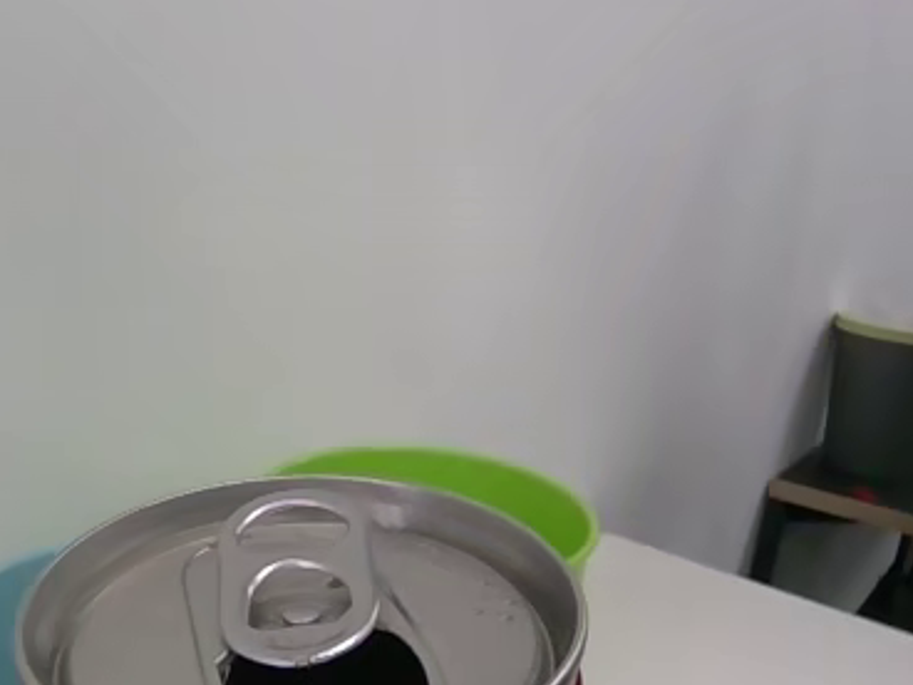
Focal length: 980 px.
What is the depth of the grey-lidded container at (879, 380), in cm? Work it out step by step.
Real size: about 25.2 cm
Edge pixels: (875, 316), (875, 480)
Apparent size = 480 - 316 = 164 px
Depth = focal length * real size / apparent size = 980 * 25.2 / 164 = 150.6 cm
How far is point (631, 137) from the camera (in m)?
0.839
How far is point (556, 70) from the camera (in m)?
0.724
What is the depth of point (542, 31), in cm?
69.6
